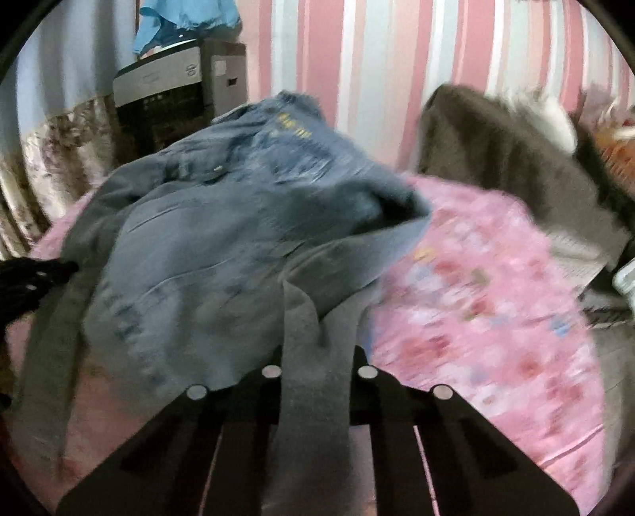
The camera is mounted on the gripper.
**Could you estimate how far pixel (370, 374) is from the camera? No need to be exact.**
From where the picture was taken, pixel (370, 374) is about 8 cm away.

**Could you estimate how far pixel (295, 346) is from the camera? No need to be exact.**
From where the picture was taken, pixel (295, 346) is about 9 cm away.

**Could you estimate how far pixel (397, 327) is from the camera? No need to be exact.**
From where the picture was taken, pixel (397, 327) is about 19 cm away.

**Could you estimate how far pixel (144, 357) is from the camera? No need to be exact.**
From where the picture was taken, pixel (144, 357) is about 11 cm away.

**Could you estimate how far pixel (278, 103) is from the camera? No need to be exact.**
From where the picture was taken, pixel (278, 103) is about 32 cm away.

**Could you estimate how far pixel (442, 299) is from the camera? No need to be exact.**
From where the picture was taken, pixel (442, 299) is about 21 cm away.

